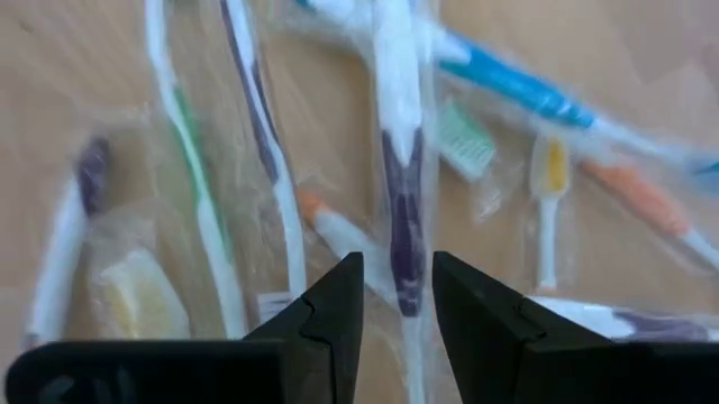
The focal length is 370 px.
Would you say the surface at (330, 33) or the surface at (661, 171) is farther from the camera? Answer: surface at (661, 171)
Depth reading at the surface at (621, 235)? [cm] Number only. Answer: 15.7
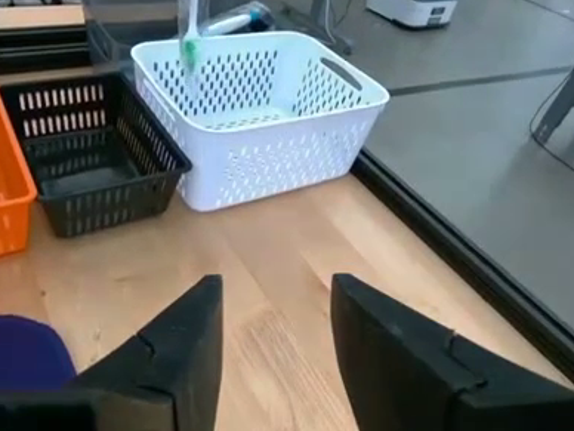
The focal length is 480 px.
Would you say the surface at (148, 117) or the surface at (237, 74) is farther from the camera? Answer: surface at (237, 74)
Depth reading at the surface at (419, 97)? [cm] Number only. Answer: 272.9
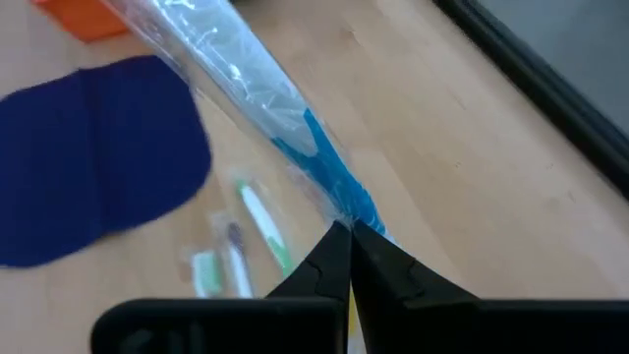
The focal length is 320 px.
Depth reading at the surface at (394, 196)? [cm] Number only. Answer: 25.7
